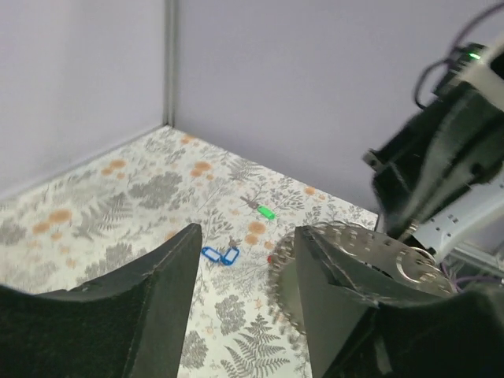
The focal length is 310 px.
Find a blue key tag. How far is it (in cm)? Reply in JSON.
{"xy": [231, 253], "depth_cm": 61.4}
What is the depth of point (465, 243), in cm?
77.7
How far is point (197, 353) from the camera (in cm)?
45.4
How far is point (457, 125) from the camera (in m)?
0.217
